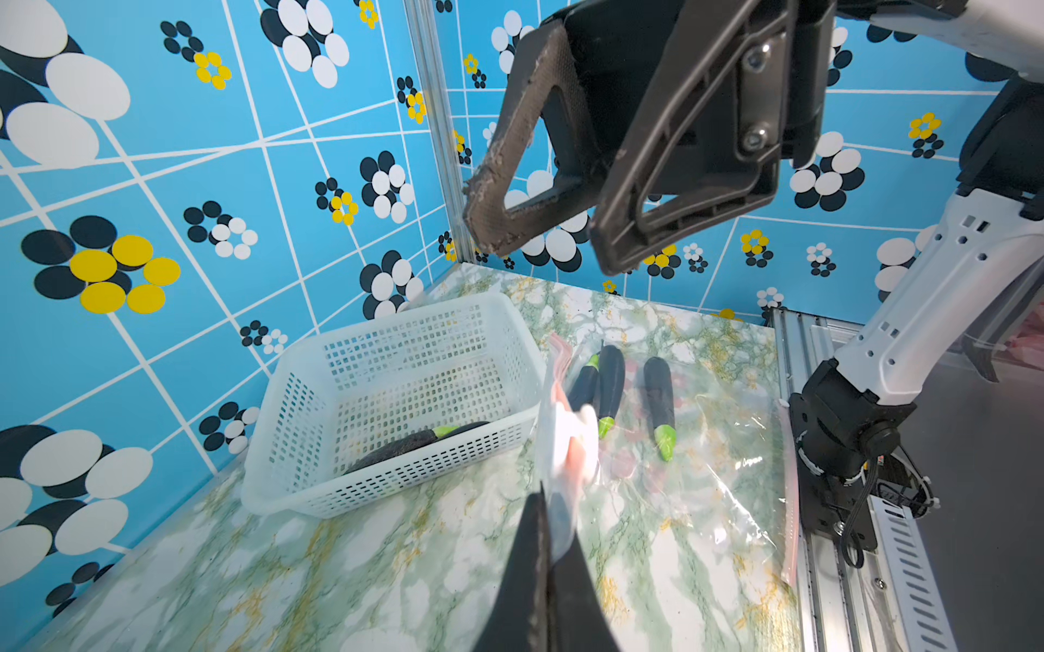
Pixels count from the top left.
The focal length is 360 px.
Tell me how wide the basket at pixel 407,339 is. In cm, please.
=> 25.8 centimeters
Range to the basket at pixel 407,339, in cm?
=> 61.8 centimeters
